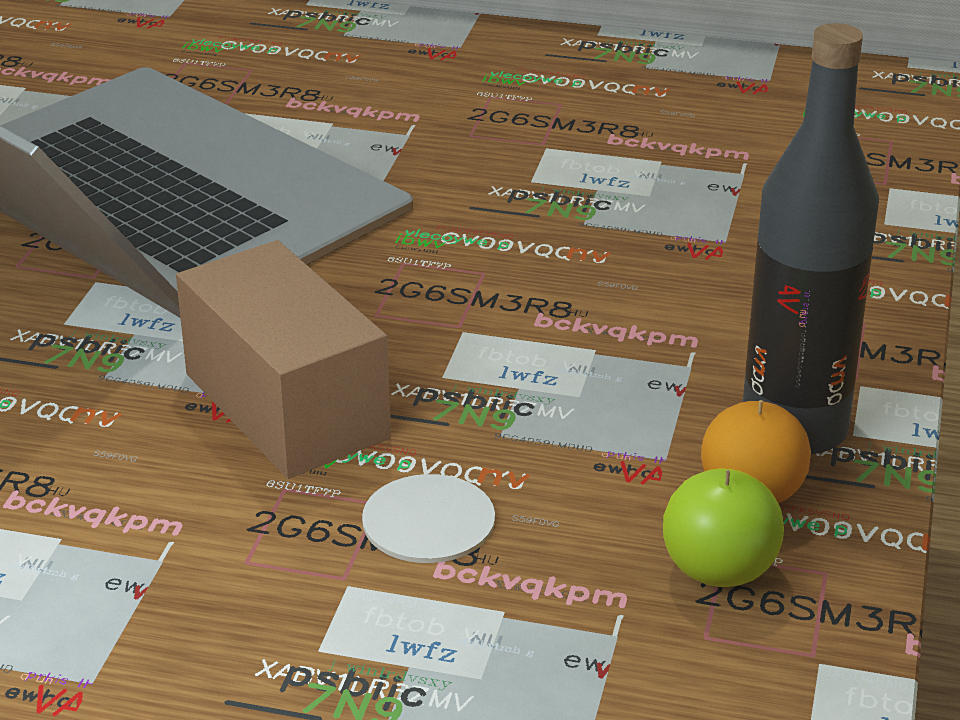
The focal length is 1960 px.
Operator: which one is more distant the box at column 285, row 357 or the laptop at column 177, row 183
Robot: the laptop
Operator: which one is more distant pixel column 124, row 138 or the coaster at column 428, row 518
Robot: pixel column 124, row 138
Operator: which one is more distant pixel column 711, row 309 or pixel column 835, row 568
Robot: pixel column 711, row 309
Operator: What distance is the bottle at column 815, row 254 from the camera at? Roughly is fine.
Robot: 4 feet
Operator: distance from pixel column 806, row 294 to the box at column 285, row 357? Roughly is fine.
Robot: 1 foot
